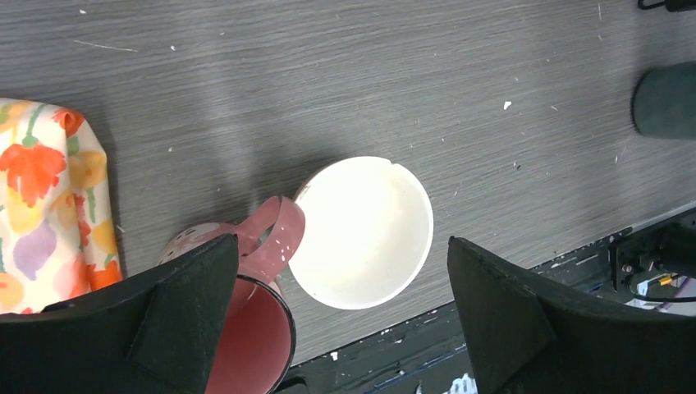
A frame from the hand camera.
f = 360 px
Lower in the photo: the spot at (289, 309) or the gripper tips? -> the spot at (289, 309)
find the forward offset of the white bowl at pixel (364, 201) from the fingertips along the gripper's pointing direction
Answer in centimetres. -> 11.3 centimetres
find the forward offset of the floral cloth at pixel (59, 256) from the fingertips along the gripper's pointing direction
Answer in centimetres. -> 3.0 centimetres
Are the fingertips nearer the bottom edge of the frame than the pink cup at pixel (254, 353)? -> no
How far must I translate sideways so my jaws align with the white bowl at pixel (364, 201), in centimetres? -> 1.6 centimetres right
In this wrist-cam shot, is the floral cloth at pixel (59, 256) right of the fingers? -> no
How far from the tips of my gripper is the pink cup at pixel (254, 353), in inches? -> 4.7 inches
